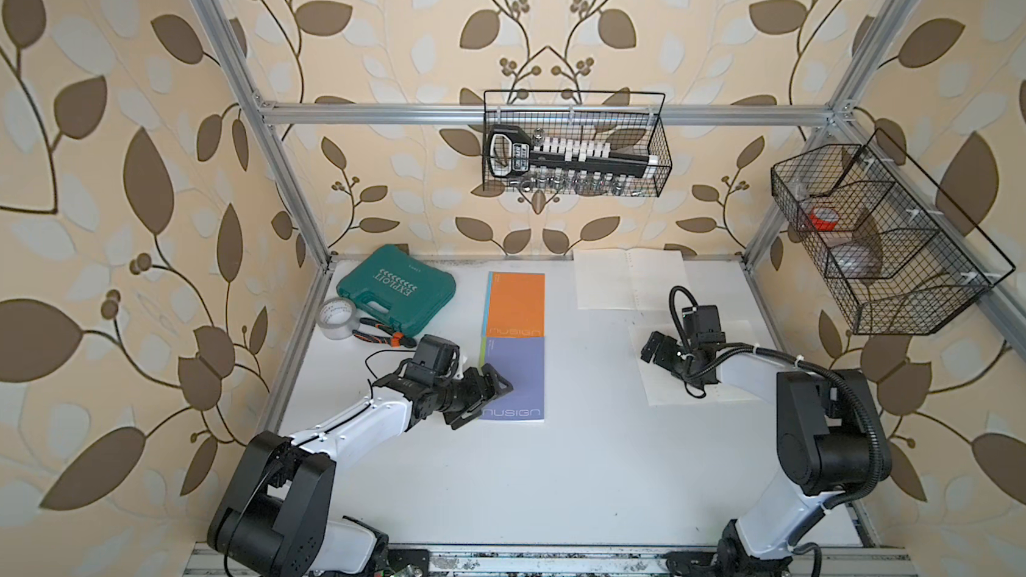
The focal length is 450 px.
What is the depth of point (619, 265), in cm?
120.7
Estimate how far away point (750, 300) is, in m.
1.14
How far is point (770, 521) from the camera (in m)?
0.59
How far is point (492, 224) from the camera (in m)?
1.19
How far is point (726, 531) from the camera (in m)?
0.69
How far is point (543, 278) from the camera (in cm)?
118.8
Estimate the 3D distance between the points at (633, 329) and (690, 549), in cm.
46.8
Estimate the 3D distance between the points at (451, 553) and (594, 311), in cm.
61.3
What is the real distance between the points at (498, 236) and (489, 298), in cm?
18.8
